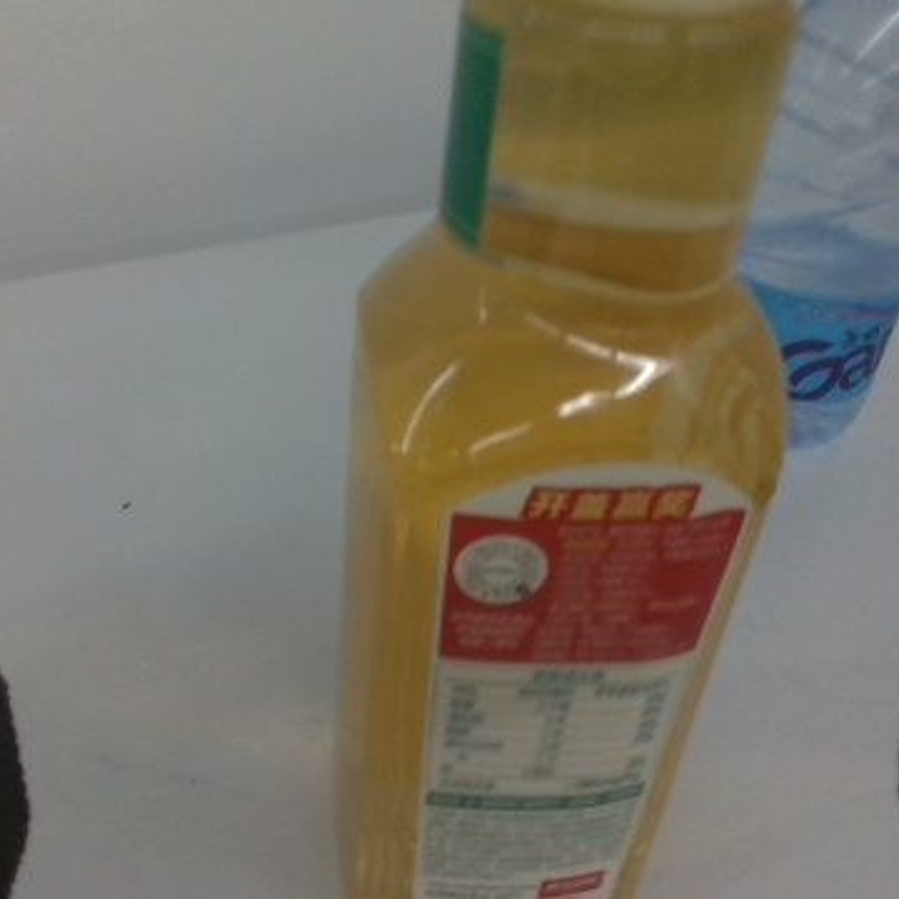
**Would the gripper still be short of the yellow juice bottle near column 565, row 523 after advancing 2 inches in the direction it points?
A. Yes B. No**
B.

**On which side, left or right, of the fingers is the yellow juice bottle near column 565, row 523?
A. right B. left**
A.

